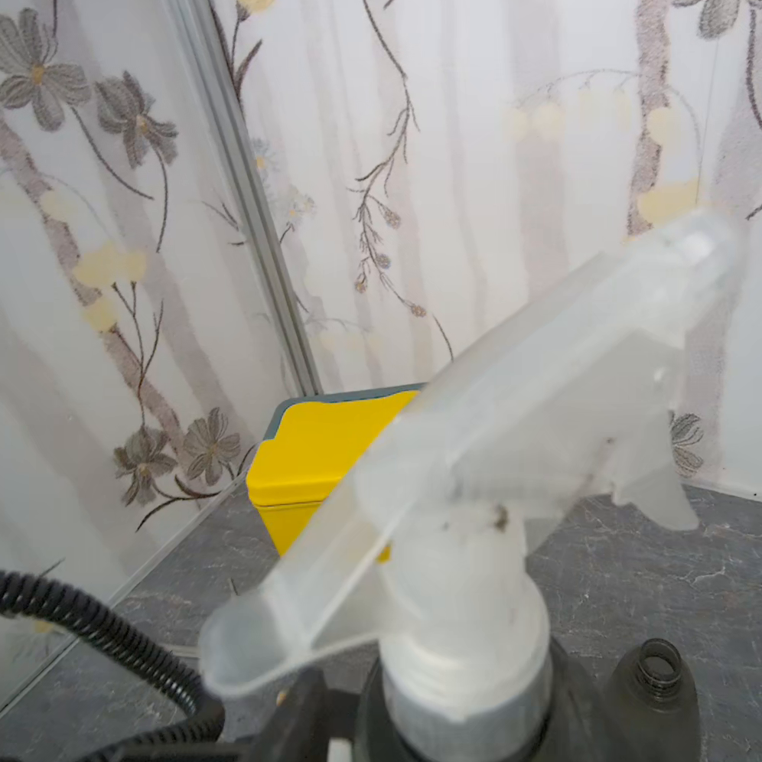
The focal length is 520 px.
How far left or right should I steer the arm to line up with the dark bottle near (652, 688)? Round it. For the dark bottle near (652, 688): 14 cm to the right.
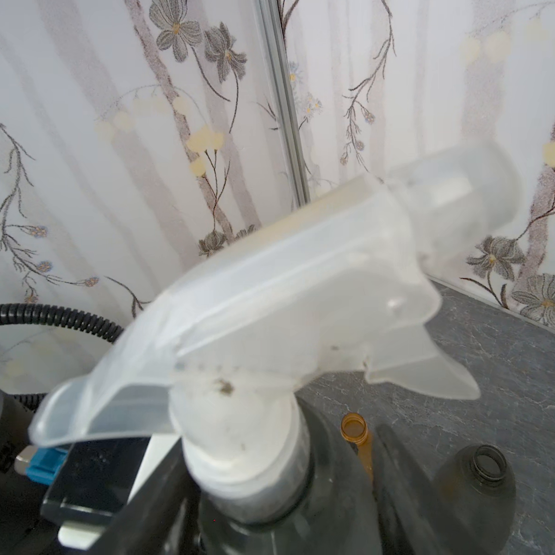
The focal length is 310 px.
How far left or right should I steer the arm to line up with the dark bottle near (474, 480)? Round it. For the dark bottle near (474, 480): 18 cm to the right.
